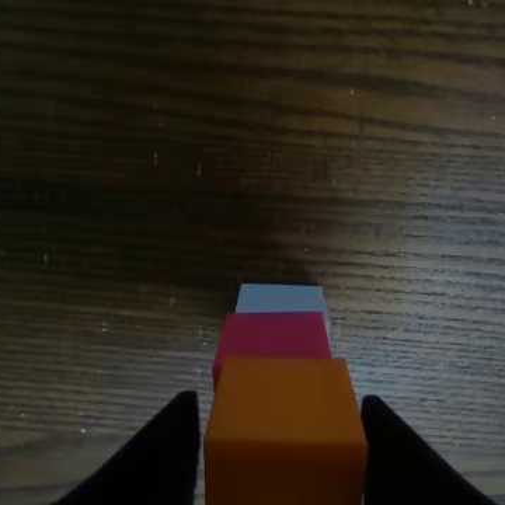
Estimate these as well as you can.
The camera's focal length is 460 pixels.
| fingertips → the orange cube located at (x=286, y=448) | 2.9 cm |
